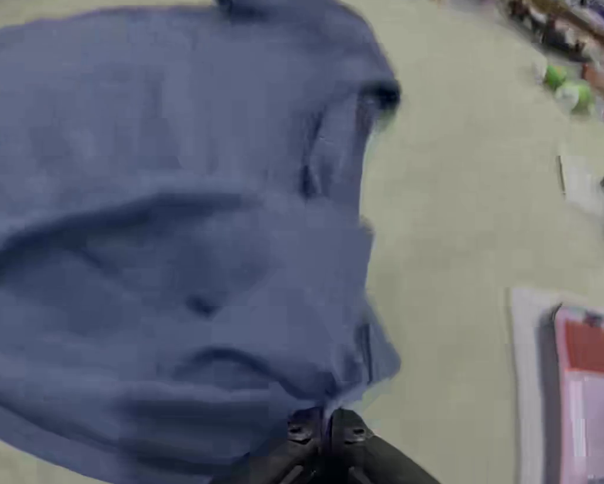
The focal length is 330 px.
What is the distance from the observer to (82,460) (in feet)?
0.338

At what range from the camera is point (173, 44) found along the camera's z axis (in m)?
0.222

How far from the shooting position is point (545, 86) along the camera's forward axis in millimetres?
280

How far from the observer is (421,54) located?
256mm

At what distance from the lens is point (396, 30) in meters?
0.280

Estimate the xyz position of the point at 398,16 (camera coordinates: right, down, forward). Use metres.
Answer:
(0.101, -0.251, 0.306)

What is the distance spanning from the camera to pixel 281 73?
208 millimetres

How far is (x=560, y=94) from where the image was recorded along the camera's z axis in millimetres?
272

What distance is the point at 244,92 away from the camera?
0.651 ft

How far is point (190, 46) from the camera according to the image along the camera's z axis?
22.1 centimetres

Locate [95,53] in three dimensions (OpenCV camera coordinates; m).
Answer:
(-0.169, -0.156, 0.213)

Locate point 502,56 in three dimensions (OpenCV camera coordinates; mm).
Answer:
(222, -218, 298)
